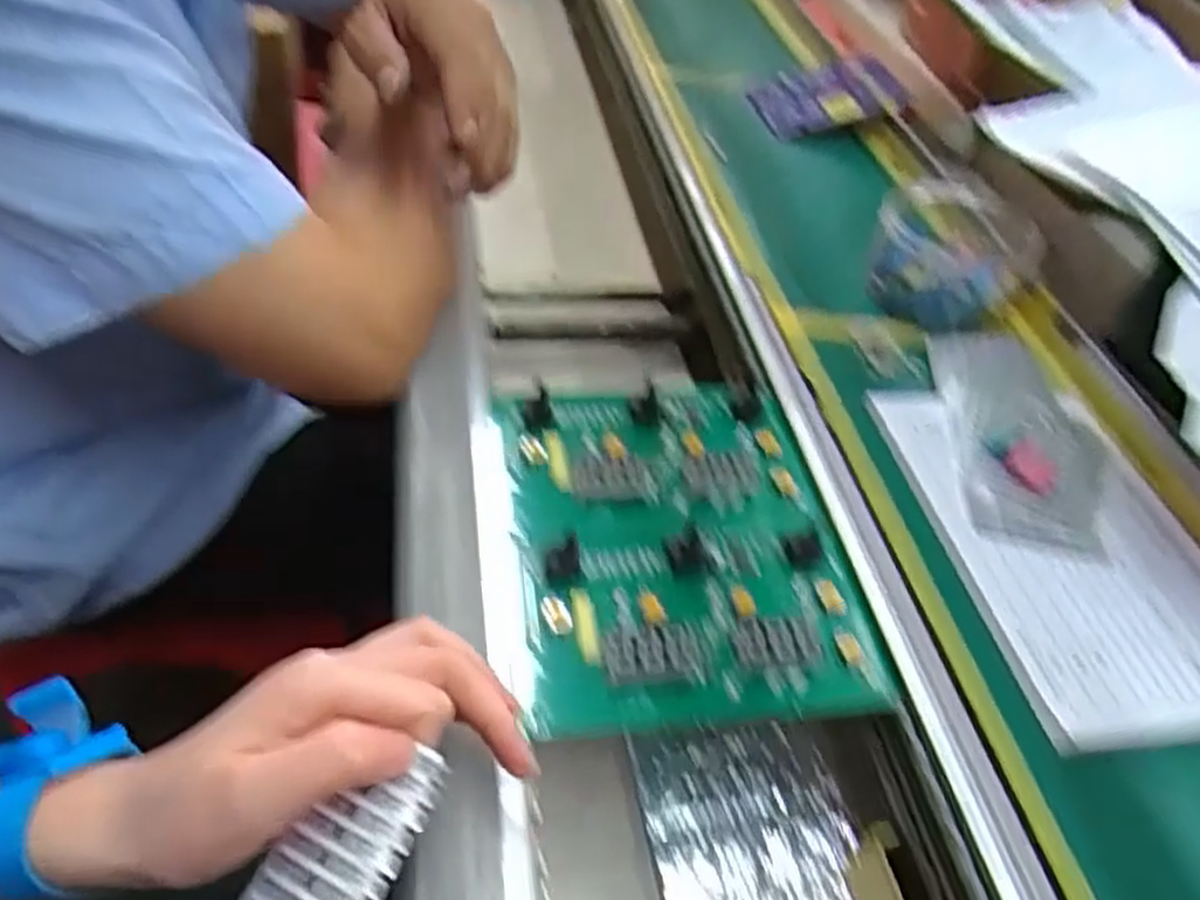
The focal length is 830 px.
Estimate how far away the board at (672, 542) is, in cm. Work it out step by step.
Endpoints: (515, 690), (898, 690)
Physical size ≈ 18.6 cm
Size in the image = 898 − 515 = 383 px
Depth = focal length × physical size ÷ size in the image = 830 × 18.6 ÷ 383 = 40.3 cm
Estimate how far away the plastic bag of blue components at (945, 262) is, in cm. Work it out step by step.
Endpoints: (870, 251), (1044, 251)
Physical size ≈ 11.4 cm
Size in the image = 1044 − 870 = 174 px
Depth = focal length × physical size ÷ size in the image = 830 × 11.4 ÷ 174 = 54.4 cm
